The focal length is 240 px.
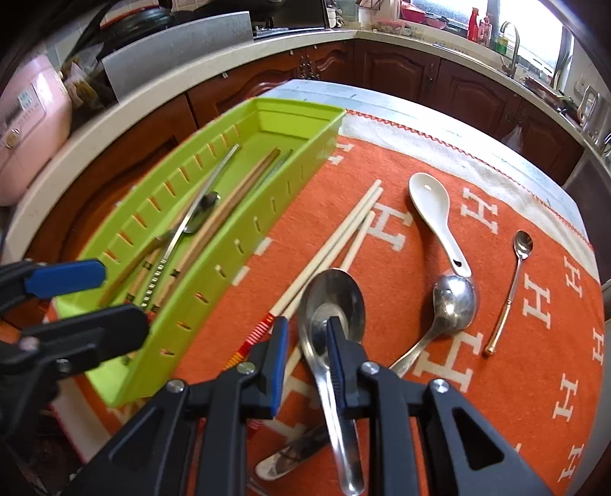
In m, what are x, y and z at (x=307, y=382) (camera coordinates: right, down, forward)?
(0.001, 0.069, 0.124)

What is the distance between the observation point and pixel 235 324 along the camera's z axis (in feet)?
0.47

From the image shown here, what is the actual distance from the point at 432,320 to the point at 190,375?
16.4 cm

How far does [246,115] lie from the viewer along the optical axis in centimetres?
22.5

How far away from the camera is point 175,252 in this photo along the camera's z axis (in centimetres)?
16.9

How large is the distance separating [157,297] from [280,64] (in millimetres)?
585

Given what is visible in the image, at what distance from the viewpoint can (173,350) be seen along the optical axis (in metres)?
0.12

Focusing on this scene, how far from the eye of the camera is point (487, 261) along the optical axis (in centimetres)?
15.6

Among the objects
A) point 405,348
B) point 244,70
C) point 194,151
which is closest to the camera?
point 405,348

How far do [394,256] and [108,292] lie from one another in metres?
0.24

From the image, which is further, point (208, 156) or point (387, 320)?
point (208, 156)

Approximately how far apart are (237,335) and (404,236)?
5.54 inches

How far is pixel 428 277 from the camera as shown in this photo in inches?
6.00

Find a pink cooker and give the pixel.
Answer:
(30, 129)

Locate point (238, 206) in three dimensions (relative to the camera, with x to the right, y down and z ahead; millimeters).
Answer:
(-58, -49, 189)

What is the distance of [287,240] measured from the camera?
17.3 cm

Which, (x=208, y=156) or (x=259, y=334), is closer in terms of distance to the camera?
(x=259, y=334)

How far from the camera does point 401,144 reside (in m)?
0.23
